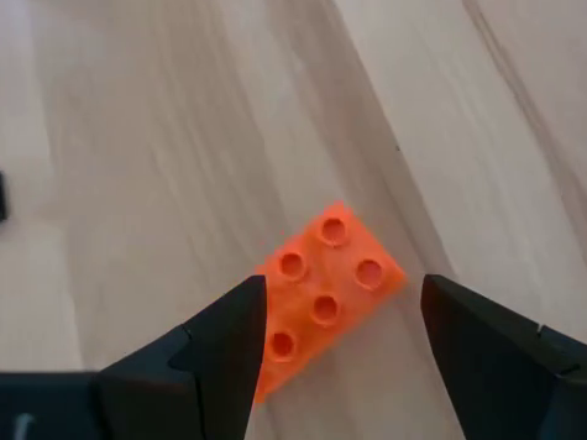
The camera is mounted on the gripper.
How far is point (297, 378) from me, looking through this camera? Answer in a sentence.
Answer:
The camera sees point (297, 378) at a depth of 0.125 meters.
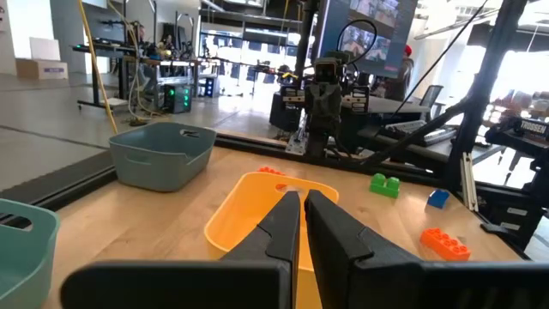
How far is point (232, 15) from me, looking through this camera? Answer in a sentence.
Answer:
The camera sees point (232, 15) at a depth of 4.797 meters.
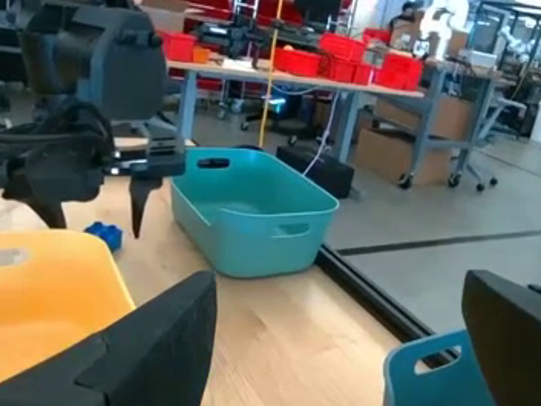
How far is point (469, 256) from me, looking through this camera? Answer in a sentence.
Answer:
The camera sees point (469, 256) at a depth of 2.658 meters.
